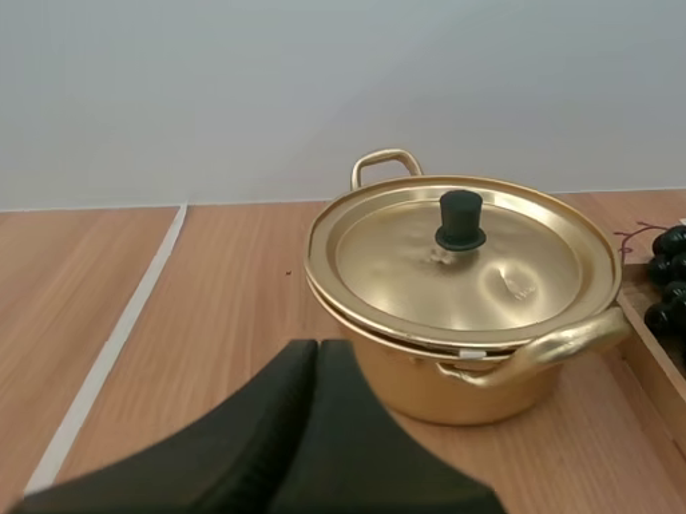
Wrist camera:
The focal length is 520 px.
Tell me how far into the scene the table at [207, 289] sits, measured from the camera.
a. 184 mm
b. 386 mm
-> b.
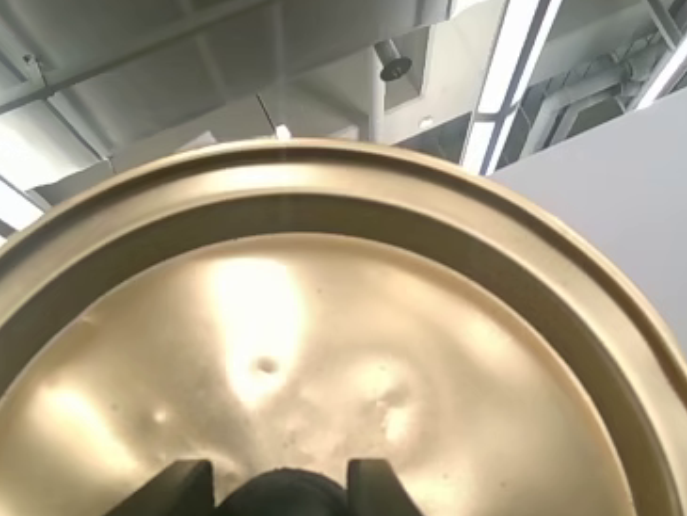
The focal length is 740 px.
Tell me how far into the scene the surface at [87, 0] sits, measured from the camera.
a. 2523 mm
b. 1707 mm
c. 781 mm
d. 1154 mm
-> b.
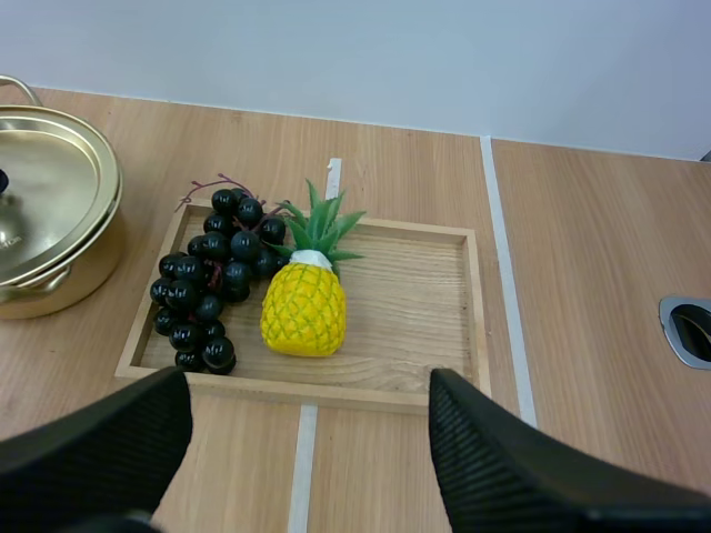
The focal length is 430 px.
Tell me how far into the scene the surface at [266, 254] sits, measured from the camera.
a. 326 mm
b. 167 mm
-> a.
